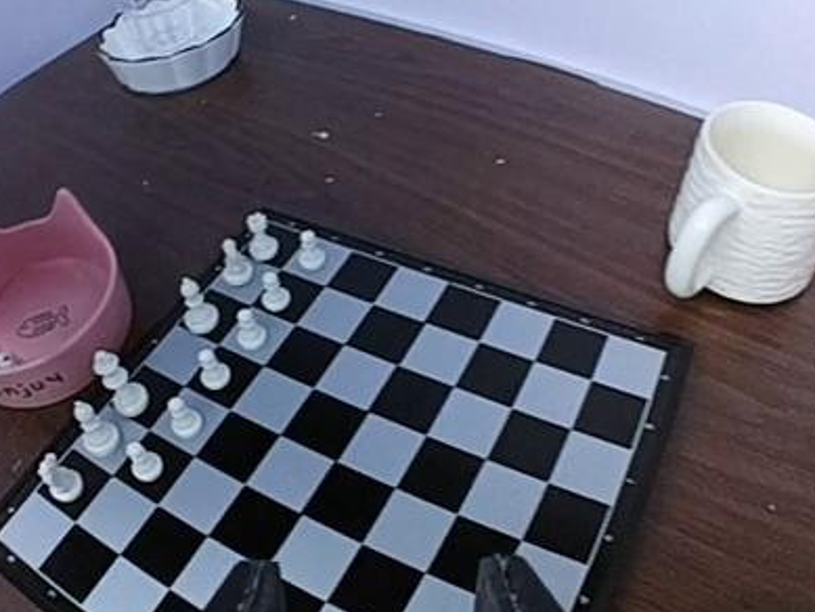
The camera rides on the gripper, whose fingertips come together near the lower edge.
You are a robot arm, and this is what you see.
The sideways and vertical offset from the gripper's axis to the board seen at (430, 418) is 1 in right and 6 in down.
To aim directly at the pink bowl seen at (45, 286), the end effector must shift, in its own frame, down.
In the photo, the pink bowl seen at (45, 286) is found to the left of the gripper.
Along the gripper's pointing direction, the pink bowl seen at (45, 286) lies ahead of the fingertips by 13 in.
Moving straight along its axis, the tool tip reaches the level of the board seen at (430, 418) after 8 in.
